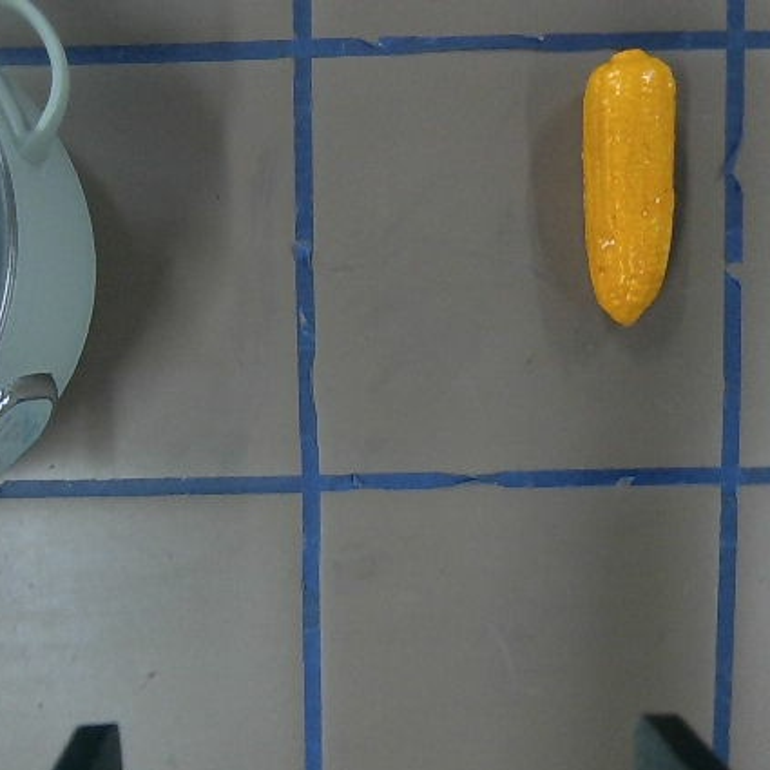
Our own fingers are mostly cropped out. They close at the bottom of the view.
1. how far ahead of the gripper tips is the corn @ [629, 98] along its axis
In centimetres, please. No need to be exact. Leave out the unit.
28
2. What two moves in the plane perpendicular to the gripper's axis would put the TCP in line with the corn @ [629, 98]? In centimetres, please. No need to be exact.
right 15, then up 19
